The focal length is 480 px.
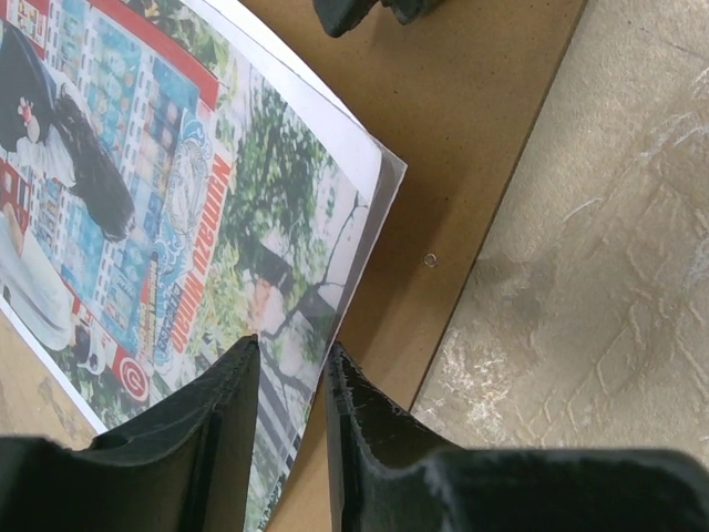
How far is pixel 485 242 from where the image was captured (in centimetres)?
15.6

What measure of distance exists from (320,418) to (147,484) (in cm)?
16.9

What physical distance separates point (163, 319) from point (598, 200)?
209 millimetres

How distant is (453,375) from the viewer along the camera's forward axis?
0.564 feet

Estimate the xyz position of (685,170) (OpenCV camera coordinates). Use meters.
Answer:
(0.083, -0.024, 0.126)

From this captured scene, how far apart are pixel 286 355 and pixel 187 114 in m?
0.114

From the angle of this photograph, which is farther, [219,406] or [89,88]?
[89,88]

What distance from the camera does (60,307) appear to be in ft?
1.021

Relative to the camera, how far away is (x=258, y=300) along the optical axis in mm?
206

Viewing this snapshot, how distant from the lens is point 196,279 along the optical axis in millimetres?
226

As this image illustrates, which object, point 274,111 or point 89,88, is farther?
point 89,88

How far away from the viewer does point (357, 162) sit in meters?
0.161

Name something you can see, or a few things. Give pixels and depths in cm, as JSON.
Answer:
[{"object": "brown backing board", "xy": [472, 122], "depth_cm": 14.7}]

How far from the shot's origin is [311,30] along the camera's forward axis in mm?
166

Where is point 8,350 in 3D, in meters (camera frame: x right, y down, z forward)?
(-0.301, 0.074, 0.388)

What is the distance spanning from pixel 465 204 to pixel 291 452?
139 mm

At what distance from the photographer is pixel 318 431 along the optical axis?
0.694 ft

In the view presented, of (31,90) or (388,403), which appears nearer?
(388,403)
